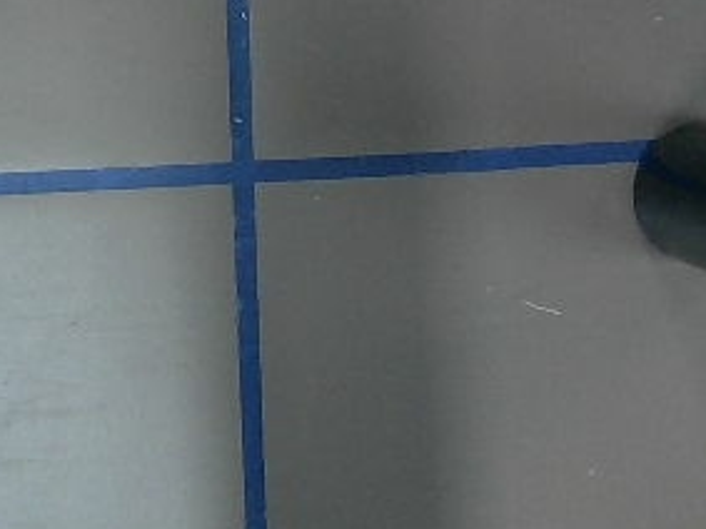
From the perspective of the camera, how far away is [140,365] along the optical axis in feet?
1.715

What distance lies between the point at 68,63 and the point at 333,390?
0.629ft

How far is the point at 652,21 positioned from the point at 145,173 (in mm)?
239

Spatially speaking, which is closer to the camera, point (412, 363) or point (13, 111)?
point (13, 111)

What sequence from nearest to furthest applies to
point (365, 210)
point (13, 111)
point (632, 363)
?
point (13, 111), point (365, 210), point (632, 363)

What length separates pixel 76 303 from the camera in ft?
1.683

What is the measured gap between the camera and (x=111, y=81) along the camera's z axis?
1.643ft

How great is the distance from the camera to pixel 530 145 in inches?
21.29

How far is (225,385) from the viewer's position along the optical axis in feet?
1.744

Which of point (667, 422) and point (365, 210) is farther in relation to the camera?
point (667, 422)

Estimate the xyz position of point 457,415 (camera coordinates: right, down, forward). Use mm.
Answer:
(48, 70, 554)

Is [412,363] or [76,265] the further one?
[412,363]

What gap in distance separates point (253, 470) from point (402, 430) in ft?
0.237

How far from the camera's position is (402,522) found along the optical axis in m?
0.557

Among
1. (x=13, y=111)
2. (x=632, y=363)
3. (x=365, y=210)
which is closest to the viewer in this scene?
(x=13, y=111)

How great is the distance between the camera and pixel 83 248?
0.510m

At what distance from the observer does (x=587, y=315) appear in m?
0.558

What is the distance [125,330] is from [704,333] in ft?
0.886

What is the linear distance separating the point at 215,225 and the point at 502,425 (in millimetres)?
165

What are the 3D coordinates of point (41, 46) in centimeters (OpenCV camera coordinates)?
(-13.6, -9.6, 49.3)

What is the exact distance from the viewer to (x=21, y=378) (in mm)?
513

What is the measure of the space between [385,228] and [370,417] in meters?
0.089

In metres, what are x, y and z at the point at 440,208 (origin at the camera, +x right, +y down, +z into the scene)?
(0.039, -0.026, 0.537)
